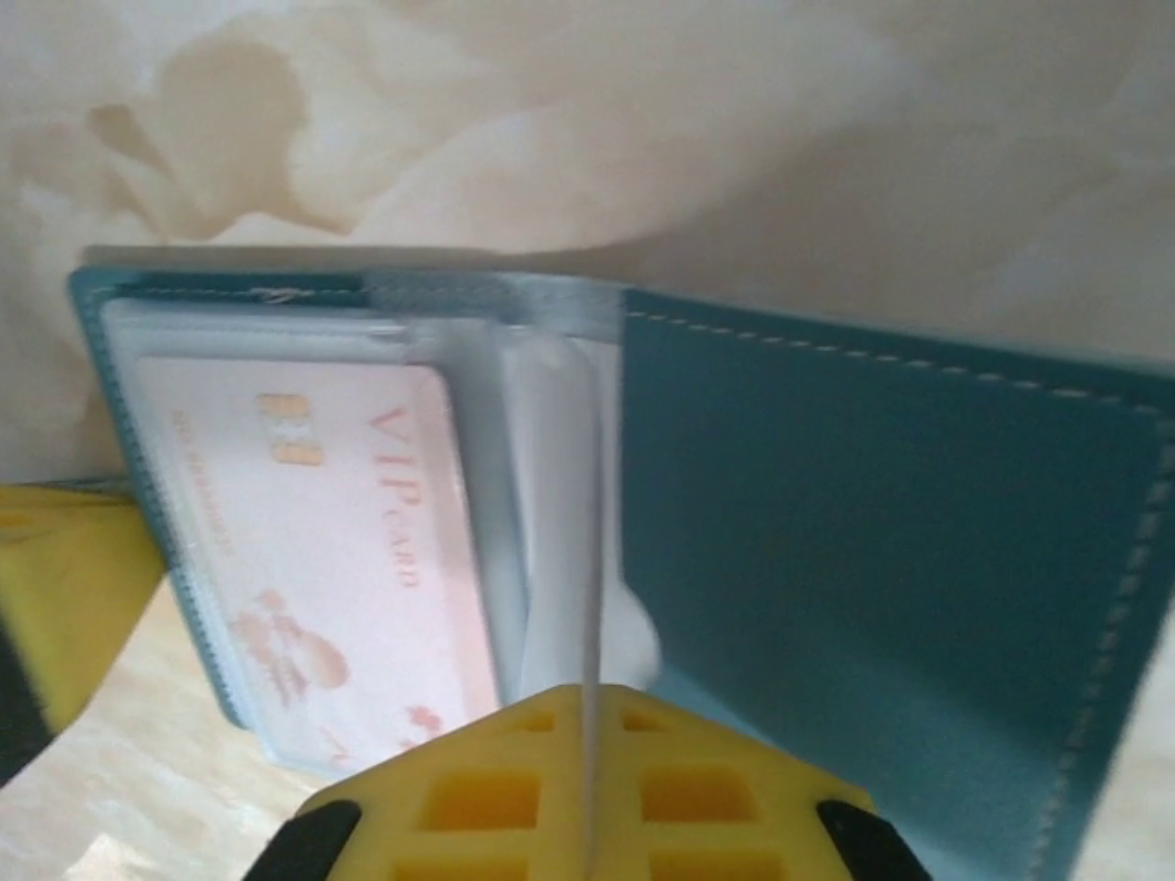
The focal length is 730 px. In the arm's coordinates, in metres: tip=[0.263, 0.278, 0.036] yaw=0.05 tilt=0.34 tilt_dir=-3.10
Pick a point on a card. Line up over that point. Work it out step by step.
Card: pixel (313, 485)
Going straight down, the gripper lands at: (634, 628)
Error right in the picture ~ -0.050 m
Error up in the picture ~ 0.019 m
Picture right, in the arm's axes = (cos(yaw), sin(yaw)) = (cos(0.05), sin(0.05)) = (0.999, 0.050)
Picture up, in the arm's axes = (-sin(yaw), cos(yaw)) = (-0.050, 0.999)
Move = error right * picture right + error up * picture up = -0.050 * (0.999, 0.050) + 0.019 * (-0.050, 0.999) = (-0.051, 0.016) m
Target = tip + move = (0.263, 0.278) + (-0.051, 0.016) = (0.212, 0.294) m
Length of the move = sqrt((-0.051)**2 + 0.016**2) = 0.053 m
Already lined up (within 0.02 m)? 0.053 >= 0.02, so no
